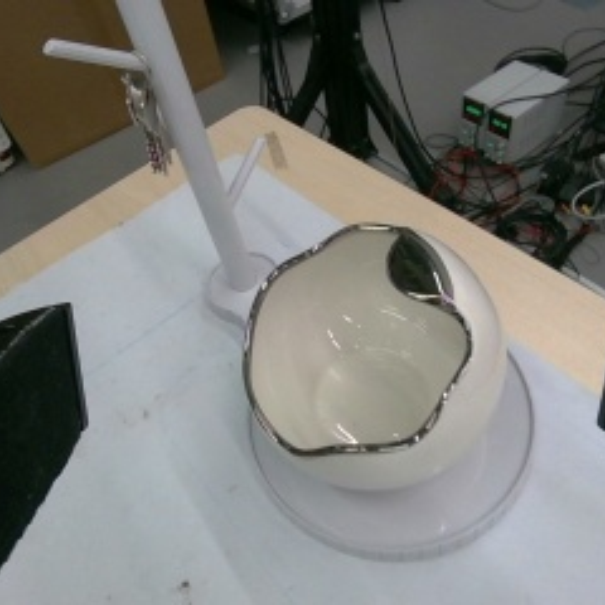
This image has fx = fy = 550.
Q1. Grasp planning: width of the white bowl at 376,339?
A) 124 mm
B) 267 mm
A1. A)

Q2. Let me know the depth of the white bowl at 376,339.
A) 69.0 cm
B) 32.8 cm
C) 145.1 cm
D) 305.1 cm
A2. B)

